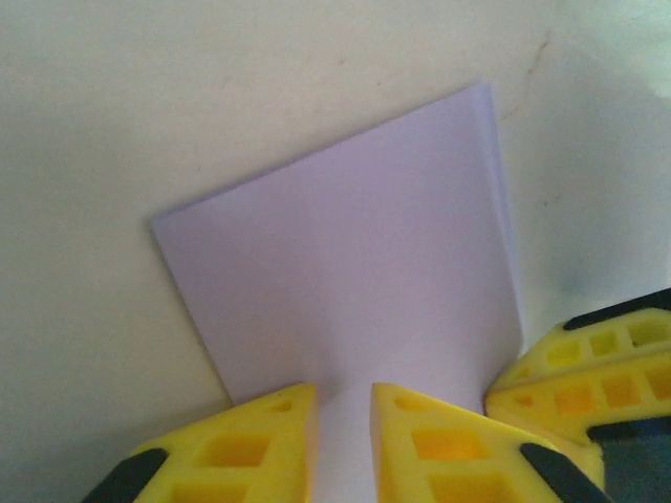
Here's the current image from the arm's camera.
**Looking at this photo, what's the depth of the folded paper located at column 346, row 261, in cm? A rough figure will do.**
That's 10 centimetres.

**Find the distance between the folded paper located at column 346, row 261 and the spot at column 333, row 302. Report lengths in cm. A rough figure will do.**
That's roughly 1 centimetre.

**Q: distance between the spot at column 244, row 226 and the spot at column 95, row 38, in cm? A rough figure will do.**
approx 4 centimetres

